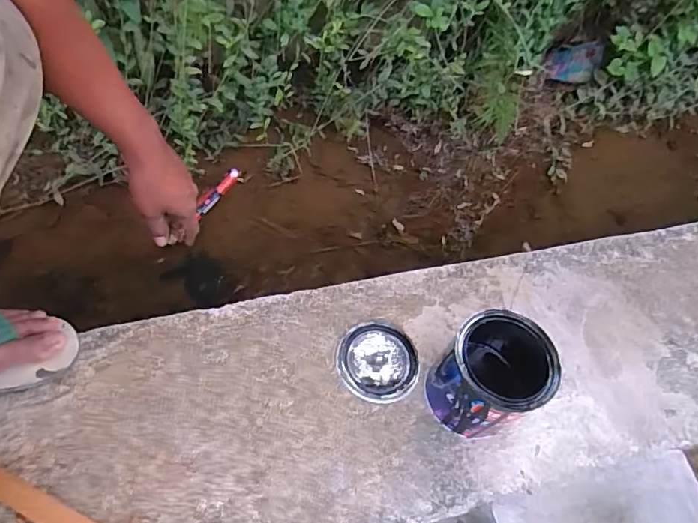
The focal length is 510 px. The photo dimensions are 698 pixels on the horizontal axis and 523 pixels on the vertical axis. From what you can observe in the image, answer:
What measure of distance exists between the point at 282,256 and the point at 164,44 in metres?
0.664

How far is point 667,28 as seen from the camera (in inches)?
70.34

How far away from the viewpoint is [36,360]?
54.5 cm

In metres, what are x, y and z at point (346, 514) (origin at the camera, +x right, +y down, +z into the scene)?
(-0.003, 0.271, 0.545)

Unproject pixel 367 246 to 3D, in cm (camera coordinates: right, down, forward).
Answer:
(5.7, -4.6, 160.4)

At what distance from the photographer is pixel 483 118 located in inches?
70.97

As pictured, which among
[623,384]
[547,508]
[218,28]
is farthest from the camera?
[218,28]

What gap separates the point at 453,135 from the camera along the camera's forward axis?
1.839 m

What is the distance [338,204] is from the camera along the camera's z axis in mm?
1646

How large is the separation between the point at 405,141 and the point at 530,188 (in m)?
0.459

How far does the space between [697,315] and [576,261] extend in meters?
0.184

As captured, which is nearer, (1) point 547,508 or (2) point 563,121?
(1) point 547,508

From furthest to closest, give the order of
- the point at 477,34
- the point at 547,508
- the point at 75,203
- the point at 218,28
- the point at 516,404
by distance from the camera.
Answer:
the point at 477,34 → the point at 75,203 → the point at 218,28 → the point at 547,508 → the point at 516,404

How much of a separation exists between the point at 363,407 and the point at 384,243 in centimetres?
103.4

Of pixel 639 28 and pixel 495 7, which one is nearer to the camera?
pixel 495 7

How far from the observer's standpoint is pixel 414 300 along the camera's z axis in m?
0.699

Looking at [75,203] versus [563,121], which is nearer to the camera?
[75,203]

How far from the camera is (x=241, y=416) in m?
0.581

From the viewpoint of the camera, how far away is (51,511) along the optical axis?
0.496 meters

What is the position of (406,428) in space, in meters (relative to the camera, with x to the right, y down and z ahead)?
(0.067, 0.198, 0.606)

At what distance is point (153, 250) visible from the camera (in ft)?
4.910

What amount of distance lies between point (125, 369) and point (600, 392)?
1.950ft

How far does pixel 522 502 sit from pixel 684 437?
23.8 cm
